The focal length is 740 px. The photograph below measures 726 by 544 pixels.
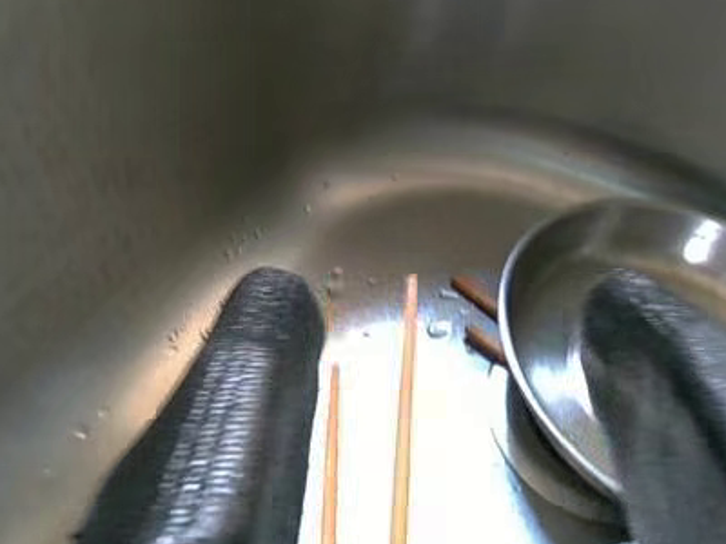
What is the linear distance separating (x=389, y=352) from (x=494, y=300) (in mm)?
60

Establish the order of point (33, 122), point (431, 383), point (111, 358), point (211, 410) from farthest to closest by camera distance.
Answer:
point (431, 383), point (111, 358), point (33, 122), point (211, 410)

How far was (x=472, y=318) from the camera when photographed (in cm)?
36.4

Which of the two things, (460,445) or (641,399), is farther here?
(460,445)

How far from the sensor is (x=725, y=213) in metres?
0.39

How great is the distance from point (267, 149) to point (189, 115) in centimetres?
6.3

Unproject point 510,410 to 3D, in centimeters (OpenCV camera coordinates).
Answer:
(6.7, 6.2, 33.6)

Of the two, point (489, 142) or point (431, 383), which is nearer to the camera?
point (431, 383)

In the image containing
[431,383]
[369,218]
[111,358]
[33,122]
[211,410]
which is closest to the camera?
[211,410]

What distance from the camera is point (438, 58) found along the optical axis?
378mm

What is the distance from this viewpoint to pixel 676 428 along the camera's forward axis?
0.07 meters

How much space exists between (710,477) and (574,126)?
0.36 meters

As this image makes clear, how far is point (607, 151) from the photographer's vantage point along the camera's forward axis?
1.321 ft

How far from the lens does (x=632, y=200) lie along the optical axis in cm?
37.9

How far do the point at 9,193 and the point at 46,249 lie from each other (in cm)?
2.8

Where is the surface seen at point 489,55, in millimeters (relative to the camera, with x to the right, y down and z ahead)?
(66, -114, 381)

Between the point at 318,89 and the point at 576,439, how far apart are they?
20.0 cm

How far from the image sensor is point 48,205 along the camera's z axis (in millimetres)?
246

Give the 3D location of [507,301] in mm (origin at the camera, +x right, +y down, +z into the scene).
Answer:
(64, 13, 326)

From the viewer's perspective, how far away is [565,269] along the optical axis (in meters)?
0.37

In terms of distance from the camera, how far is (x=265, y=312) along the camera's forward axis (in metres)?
0.09

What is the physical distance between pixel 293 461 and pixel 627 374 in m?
0.04

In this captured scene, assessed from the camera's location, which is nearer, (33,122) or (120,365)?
(33,122)
